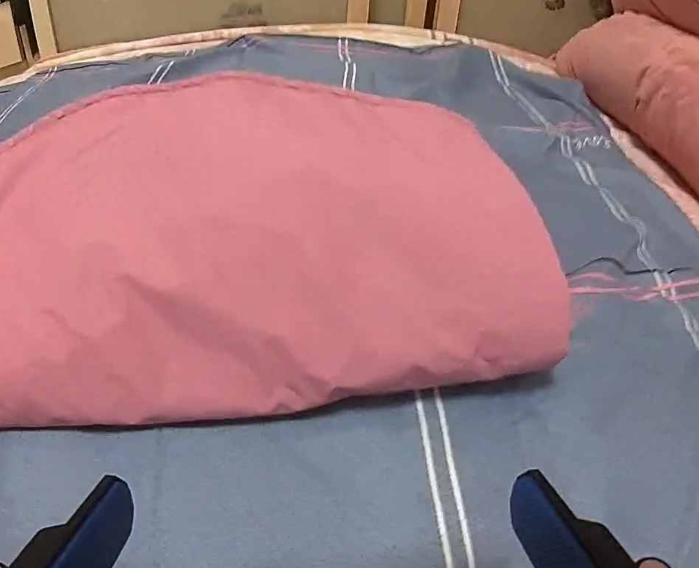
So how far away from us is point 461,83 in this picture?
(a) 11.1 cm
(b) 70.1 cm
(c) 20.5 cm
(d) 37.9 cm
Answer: b
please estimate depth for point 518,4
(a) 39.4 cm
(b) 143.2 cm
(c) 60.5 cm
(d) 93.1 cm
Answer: d
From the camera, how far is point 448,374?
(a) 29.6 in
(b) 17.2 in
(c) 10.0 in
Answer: c
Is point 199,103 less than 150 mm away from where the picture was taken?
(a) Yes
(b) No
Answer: b
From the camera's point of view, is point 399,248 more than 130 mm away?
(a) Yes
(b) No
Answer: a
